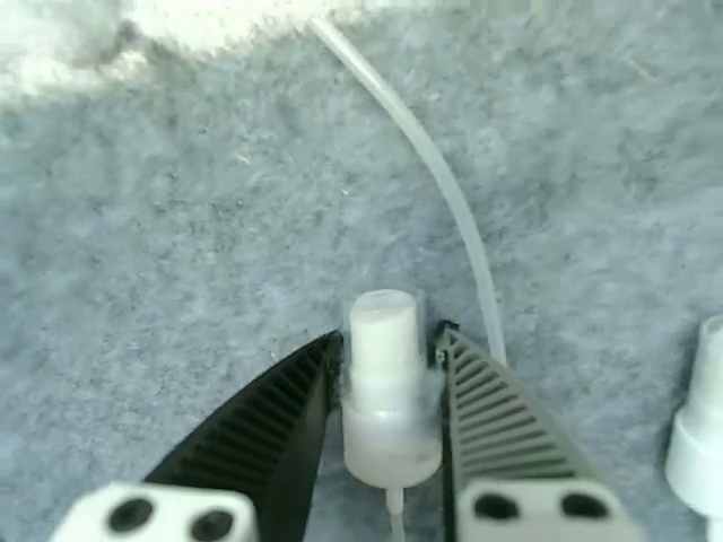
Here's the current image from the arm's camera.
### From the camera's viewpoint, is the spot at pixel (86, 17) closer in than the spot at pixel (180, 428)? Yes or no?
Yes.

### Estimate the true distance between the spot at pixel (539, 286) and the spot at pixel (86, 17). Use m. Round it.
Roughly 0.10 m in a straight line.

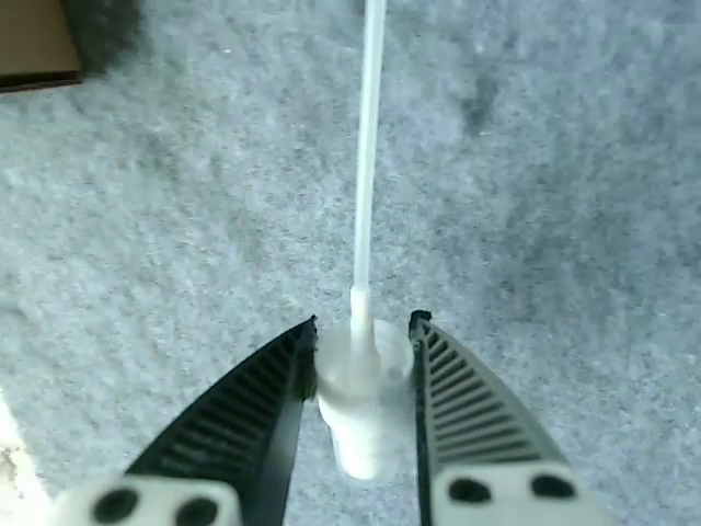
### From the camera's viewpoint, is the spot at pixel (400, 289) closer in than the spot at pixel (400, 56)? Yes or no?
No.

### Estimate the true distance between the spot at pixel (681, 240) and the spot at pixel (400, 289). Use m. Round it.
Roughly 0.08 m in a straight line.

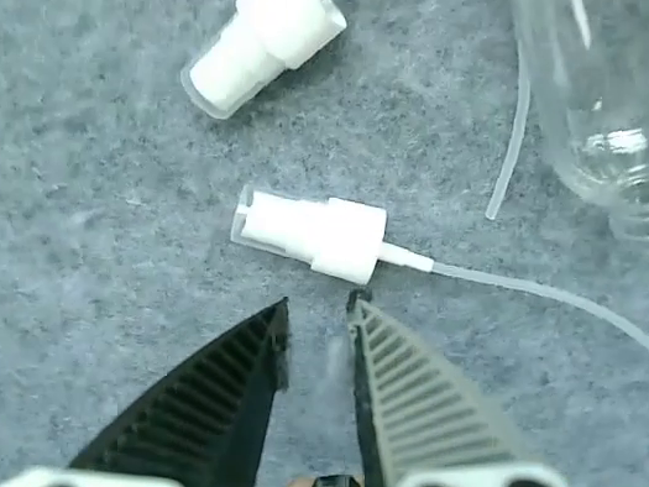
### From the camera's viewpoint, is the spot at pixel (32, 352) closer in than the spot at pixel (470, 474)? Yes or no?
No.

### Estimate the true distance between the spot at pixel (247, 344) and the spot at pixel (48, 265). Use m. Round it.
Roughly 0.09 m in a straight line.

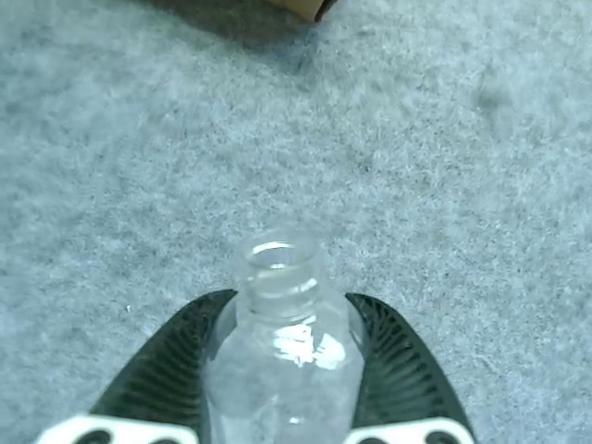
### From the camera's viewpoint, is the spot at pixel (118, 65) closer in than the spot at pixel (106, 412)? Yes or no?
No.

### Estimate the true distance between the spot at pixel (275, 158) and the spot at pixel (267, 251). Use m. Round it.
Roughly 0.04 m in a straight line.

